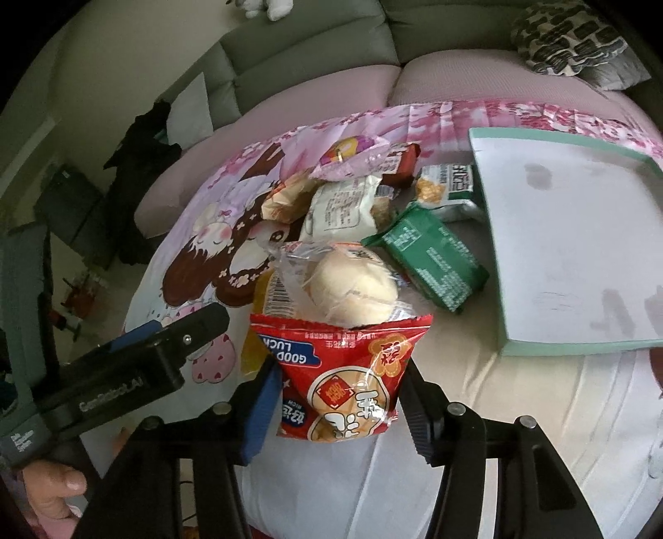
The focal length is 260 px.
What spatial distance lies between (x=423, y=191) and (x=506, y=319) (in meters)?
0.122

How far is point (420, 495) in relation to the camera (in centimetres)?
10.9

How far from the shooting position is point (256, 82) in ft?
2.691

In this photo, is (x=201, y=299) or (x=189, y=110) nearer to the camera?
(x=201, y=299)

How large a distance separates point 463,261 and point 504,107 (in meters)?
0.320

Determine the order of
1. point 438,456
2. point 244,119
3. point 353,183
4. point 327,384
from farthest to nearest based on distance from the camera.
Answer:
point 244,119, point 353,183, point 327,384, point 438,456

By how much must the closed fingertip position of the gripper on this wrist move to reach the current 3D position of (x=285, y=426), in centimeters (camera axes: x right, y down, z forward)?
(-2.5, 2.6, -2.3)

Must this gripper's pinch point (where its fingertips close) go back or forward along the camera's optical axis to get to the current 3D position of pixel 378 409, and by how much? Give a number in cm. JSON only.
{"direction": "back", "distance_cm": 3.5}

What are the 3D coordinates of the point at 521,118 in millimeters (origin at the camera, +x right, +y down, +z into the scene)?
(255, -239, 216)

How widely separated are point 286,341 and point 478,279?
126 millimetres

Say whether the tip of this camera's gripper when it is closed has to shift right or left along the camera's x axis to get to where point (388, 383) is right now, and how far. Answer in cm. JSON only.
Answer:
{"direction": "right", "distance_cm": 2.0}

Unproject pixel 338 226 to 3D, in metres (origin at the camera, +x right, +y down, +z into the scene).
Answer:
(0.002, -0.050, 0.187)

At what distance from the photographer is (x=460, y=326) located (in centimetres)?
15.4

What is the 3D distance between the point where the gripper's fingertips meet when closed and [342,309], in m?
0.032

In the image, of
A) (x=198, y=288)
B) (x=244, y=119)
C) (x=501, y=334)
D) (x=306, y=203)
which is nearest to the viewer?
(x=501, y=334)

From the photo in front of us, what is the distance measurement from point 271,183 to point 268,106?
0.670 m

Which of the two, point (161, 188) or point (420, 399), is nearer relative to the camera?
point (420, 399)

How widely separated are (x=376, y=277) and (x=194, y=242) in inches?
12.82

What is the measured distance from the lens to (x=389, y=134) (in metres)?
0.296

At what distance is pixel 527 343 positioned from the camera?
0.107 meters

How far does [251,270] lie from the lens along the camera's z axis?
10.55 inches

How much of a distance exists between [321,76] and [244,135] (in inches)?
16.01

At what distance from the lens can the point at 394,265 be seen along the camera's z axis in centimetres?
16.8

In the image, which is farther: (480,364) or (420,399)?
(480,364)

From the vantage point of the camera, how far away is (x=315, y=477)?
139 mm

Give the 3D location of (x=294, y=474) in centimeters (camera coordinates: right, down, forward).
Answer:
(-2.9, 12.7, 14.4)

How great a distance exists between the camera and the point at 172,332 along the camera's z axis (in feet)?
0.333
